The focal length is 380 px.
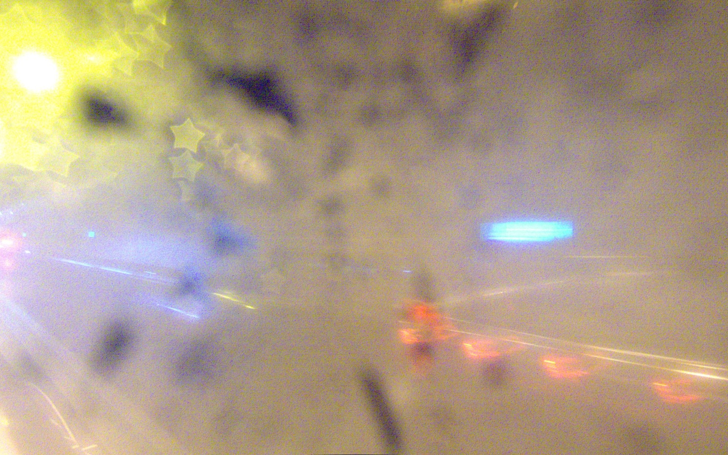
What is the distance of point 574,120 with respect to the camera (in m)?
5.50

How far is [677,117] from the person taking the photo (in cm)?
473

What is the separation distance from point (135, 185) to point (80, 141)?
2.91 meters

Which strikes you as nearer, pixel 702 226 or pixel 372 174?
pixel 702 226

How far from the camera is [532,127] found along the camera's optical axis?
19.3 feet

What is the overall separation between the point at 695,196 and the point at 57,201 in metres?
34.0

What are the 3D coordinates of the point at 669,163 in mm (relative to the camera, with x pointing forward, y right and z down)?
(4830, 3977, -780)

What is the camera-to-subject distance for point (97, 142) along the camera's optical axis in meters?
14.4

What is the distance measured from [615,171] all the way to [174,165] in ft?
44.9

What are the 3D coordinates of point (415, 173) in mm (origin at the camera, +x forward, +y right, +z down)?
(7390, 1111, -992)

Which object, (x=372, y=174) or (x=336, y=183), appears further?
(x=336, y=183)

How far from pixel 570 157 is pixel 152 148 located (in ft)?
46.1

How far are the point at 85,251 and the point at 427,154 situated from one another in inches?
942

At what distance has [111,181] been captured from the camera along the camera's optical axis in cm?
1903

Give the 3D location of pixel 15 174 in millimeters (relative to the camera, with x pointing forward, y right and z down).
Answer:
(21987, -19943, -2928)

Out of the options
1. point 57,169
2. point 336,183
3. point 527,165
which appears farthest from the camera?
point 57,169

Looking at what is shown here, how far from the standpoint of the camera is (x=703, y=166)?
4615 millimetres

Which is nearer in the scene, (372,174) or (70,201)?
(372,174)

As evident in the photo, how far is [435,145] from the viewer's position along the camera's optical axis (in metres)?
7.01

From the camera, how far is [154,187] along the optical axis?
15753 millimetres

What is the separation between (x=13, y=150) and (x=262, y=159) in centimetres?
1324

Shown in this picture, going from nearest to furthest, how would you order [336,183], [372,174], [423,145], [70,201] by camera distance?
[423,145] < [372,174] < [336,183] < [70,201]

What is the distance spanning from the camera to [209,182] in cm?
1276
